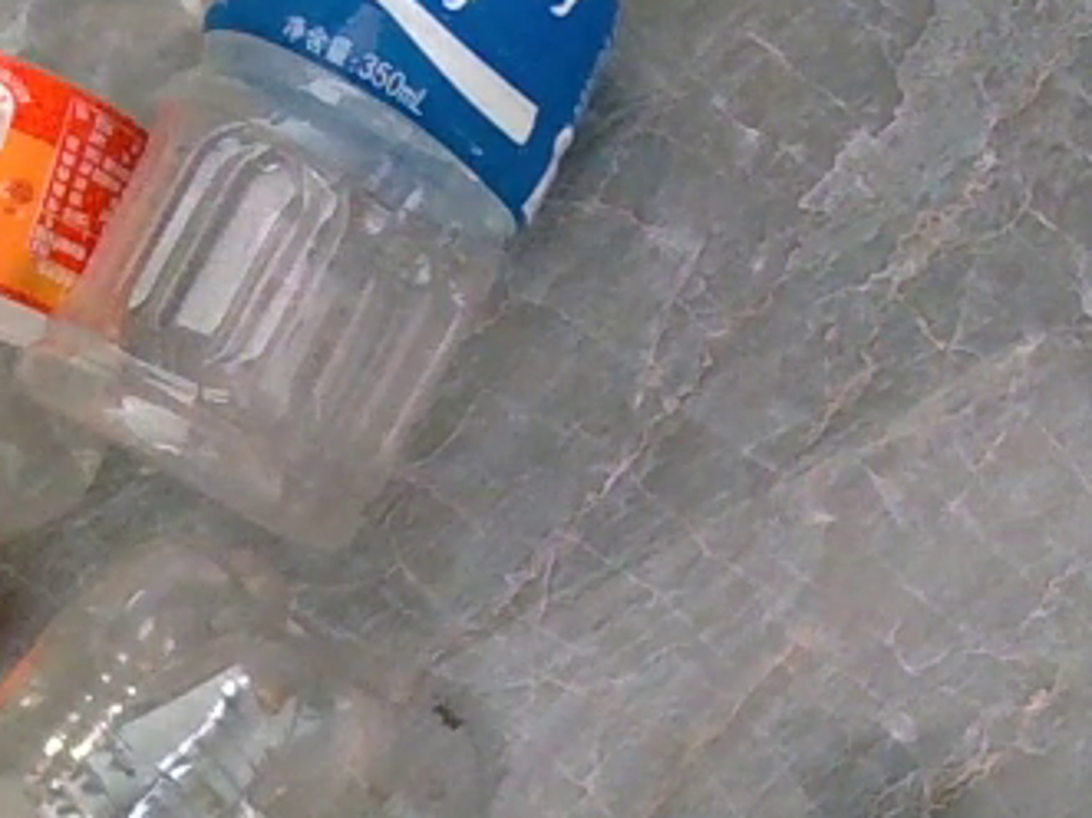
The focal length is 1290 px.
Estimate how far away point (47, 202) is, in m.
0.234
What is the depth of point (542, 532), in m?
0.254
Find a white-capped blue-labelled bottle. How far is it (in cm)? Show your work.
Position in the image: (357, 150)
Endpoints: (209, 44), (533, 214)
Span in pixels = sqrt((533 - 209)^2 + (214 - 44)^2) = 366 px
Real span: about 6.2 cm
Distance = focal length * real span / span in pixels = 1290 * 6.2 / 366 = 21.9 cm
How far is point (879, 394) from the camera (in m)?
0.245
